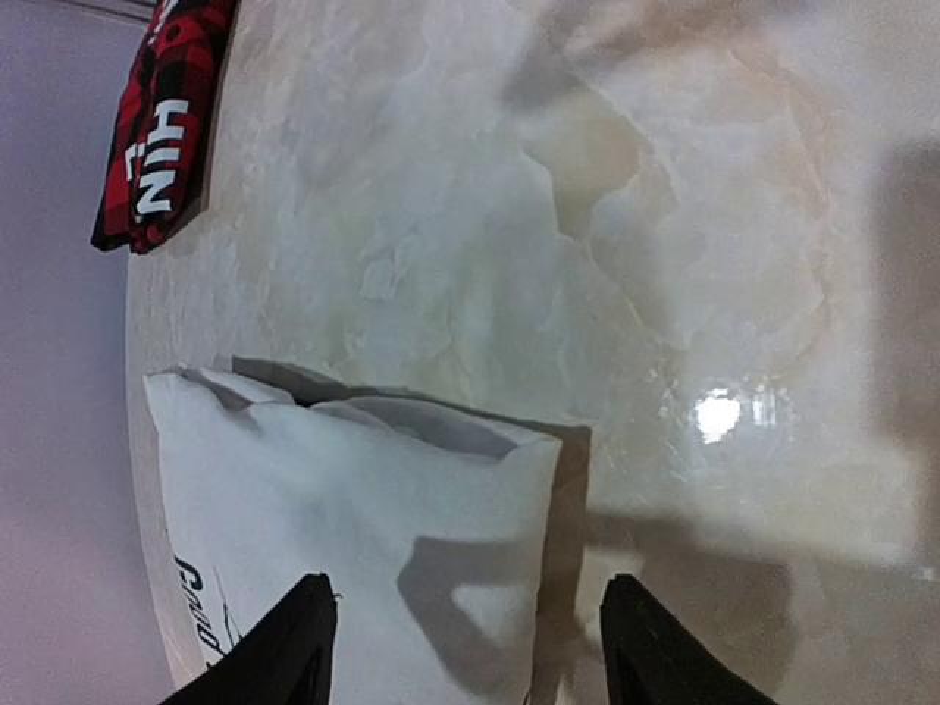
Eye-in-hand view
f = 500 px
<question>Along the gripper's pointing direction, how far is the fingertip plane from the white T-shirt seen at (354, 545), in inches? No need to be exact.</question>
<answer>Approx. 1 in</answer>
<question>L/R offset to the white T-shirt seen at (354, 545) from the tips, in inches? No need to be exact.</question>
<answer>Left 1 in</answer>
